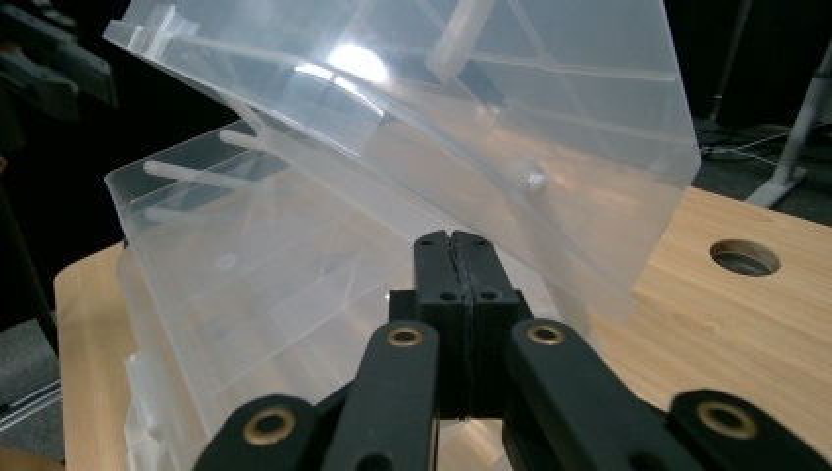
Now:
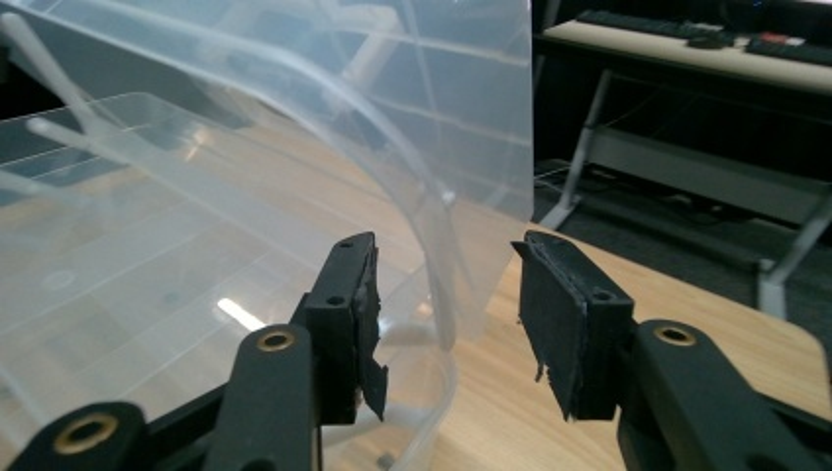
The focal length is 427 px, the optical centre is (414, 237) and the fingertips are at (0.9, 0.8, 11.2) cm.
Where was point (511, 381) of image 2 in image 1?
[683, 379]
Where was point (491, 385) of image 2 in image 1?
[653, 380]
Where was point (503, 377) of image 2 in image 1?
[674, 374]
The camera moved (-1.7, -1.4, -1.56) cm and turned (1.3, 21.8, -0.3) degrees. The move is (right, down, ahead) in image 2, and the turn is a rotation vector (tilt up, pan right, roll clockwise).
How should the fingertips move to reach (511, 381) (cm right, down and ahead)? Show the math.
In image 1: (683, 379)
Lens distortion: small, but the shift is too small to rely on once the turn is undone
Depth by eye ≈ 34.6 cm
Right of the camera = (x - centre x) * depth / focal length = (511 - 414) * 34.6 / 427 = 7.9 cm
Down from the camera = (y - centre y) * depth / focal length = (381 - 237) * 34.6 / 427 = 11.7 cm
Offset = (right, down, depth) - fingertips = (7.9, 11.7, 34.6) - (0.9, 0.8, 11.2) = (7.0, 10.9, 23.4) cm
Between the fingers? no
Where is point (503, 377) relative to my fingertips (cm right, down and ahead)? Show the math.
In image 1: (674, 374)
Lens distortion: small, but the shift is too small to rely on once the turn is undone
Depth by eye ≈ 34.7 cm
Right of the camera = (x - centre x) * depth / focal length = (503 - 414) * 34.7 / 427 = 7.2 cm
Down from the camera = (y - centre y) * depth / focal length = (377 - 237) * 34.7 / 427 = 11.4 cm
Offset = (right, down, depth) - fingertips = (7.2, 11.4, 34.7) - (0.9, 0.8, 11.2) = (6.3, 10.6, 23.5) cm
Between the fingers? no
